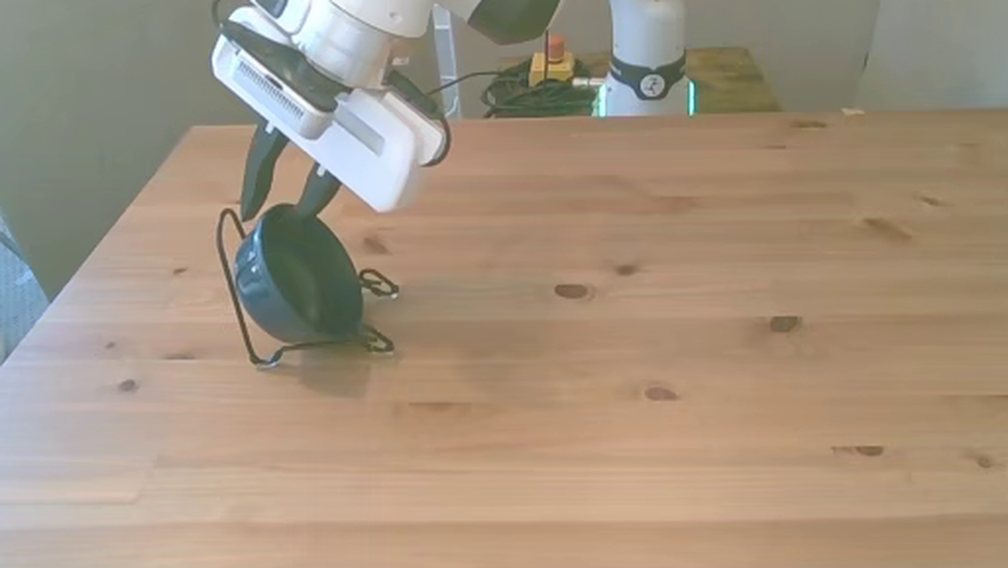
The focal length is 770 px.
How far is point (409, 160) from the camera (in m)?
0.561
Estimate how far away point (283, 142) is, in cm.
63.1
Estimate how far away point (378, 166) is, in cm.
57.1
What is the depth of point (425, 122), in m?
0.565
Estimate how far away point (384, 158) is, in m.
0.568
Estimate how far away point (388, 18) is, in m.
0.534
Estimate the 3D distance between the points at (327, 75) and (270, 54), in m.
0.066
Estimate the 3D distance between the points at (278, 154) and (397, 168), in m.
0.133
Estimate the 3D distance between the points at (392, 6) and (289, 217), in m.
0.203
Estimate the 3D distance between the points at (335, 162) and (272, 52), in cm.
9.9
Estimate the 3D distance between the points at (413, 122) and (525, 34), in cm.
12.8
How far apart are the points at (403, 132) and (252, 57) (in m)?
0.146
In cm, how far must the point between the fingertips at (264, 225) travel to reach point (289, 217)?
4.2
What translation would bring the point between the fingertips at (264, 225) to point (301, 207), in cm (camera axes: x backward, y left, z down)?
3.4, -4.2, -1.6
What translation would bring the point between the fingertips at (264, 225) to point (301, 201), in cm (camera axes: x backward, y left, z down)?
3.6, -4.2, -2.1
